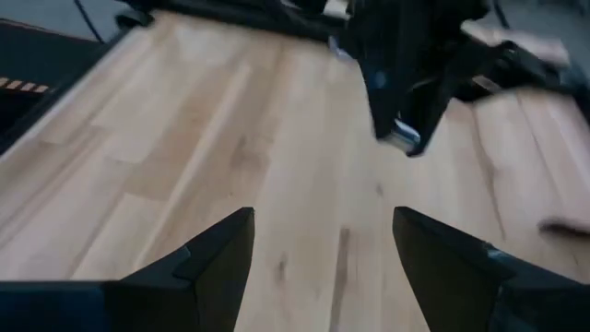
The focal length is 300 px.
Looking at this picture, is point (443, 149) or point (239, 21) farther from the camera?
point (239, 21)

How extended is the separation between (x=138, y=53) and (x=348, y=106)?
12.41 inches

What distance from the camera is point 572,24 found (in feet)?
8.53

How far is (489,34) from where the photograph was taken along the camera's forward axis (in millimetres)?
591

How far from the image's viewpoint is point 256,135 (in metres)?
0.37

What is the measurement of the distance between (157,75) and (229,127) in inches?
5.57

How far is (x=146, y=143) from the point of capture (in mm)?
340

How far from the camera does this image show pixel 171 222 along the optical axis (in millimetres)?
288

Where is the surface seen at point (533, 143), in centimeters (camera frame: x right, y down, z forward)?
(33.4, -3.3, 41.5)

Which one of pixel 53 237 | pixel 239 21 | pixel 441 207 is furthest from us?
pixel 239 21

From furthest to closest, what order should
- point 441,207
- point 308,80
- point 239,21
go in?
point 239,21, point 308,80, point 441,207

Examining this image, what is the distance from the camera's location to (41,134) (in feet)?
1.08

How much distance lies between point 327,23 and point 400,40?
0.39 meters

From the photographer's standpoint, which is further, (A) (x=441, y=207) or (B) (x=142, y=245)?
(A) (x=441, y=207)

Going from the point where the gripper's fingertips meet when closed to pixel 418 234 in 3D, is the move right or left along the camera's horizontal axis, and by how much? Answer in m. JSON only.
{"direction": "right", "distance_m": 0.026}

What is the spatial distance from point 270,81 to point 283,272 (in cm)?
27.1

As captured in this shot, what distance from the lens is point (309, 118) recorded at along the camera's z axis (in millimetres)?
393

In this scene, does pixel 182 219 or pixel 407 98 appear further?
pixel 182 219

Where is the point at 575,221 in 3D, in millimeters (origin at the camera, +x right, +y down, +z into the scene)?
(324, 63, 343)

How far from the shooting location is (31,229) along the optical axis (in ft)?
0.88

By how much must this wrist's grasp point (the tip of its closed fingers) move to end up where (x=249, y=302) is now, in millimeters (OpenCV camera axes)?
(-51, 97, 145)

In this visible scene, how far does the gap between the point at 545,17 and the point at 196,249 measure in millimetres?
3664

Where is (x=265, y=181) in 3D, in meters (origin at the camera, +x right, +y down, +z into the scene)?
(-0.035, 0.015, 0.328)

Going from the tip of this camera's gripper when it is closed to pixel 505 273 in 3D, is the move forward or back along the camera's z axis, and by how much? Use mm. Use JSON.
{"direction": "back", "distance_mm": 47}

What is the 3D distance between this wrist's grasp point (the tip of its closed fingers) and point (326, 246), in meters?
0.19

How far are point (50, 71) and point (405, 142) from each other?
6.199ft

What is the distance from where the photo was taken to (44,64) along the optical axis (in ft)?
4.91
